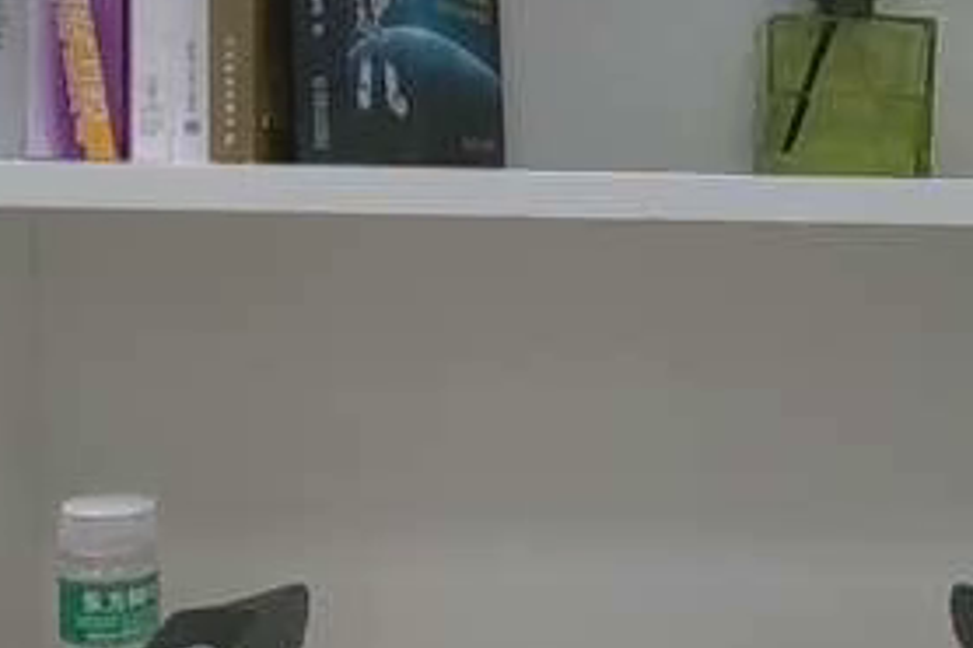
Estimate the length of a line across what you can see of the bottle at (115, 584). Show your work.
True size: about 4.0 cm
Edge pixels: (57, 584), (159, 584)
Size in pixels = 159 - 57 = 102 px
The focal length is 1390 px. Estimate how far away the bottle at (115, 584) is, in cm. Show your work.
Distance from the camera = focal length * true size / size in pixels = 1390 * 4.0 / 102 = 54.5 cm
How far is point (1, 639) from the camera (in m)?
0.718
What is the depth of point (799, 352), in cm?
78.2
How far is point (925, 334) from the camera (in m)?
0.784
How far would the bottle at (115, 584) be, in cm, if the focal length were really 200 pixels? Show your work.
Distance from the camera = focal length * true size / size in pixels = 200 * 4.0 / 102 = 7.8 cm
